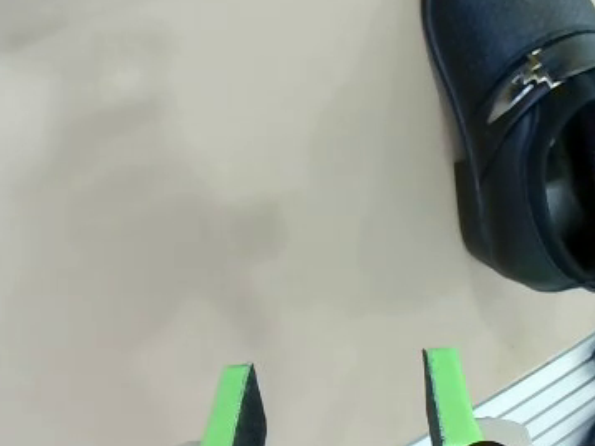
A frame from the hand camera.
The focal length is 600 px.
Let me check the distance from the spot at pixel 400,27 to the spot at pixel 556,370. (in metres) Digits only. 0.459
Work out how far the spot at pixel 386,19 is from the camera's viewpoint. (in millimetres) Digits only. 327
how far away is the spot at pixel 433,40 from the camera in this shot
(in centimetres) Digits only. 33.1
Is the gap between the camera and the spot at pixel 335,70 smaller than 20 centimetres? no
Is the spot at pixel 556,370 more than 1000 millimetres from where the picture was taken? no
